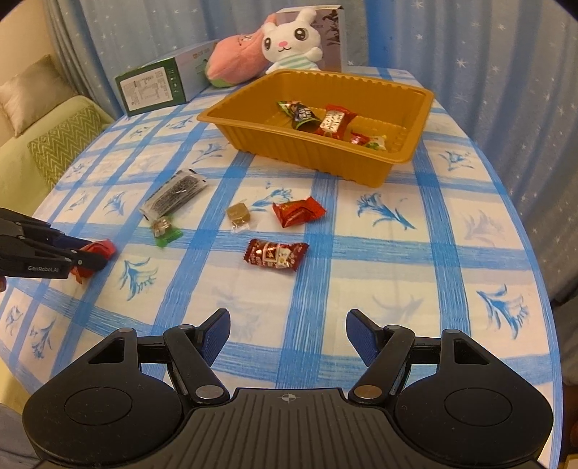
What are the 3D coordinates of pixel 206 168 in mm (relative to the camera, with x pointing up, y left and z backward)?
(113, 112, -352)

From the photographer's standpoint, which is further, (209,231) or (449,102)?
(449,102)

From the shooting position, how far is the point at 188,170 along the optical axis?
1.061 feet

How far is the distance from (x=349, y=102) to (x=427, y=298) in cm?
32.9

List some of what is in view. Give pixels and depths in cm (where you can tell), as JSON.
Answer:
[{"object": "couch", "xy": [40, 144]}, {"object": "green box", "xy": [152, 88], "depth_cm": 51.8}, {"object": "pink plush", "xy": [235, 63], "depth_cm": 50.3}]

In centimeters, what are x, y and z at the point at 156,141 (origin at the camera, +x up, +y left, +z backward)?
(20.3, 24.4, -43.6)

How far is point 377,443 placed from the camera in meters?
0.04

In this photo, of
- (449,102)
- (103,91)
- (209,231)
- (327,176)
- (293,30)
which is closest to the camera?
(209,231)

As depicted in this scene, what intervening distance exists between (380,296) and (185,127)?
0.45 m

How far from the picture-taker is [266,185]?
0.31 metres

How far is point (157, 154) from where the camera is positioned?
404 mm

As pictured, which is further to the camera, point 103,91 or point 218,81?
point 103,91

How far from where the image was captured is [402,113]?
0.34 metres

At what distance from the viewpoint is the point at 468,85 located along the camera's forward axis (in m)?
0.52

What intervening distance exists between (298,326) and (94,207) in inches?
14.26

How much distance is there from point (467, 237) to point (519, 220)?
0.09m

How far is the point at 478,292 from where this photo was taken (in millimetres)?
189

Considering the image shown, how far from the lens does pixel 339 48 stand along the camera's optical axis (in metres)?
0.45
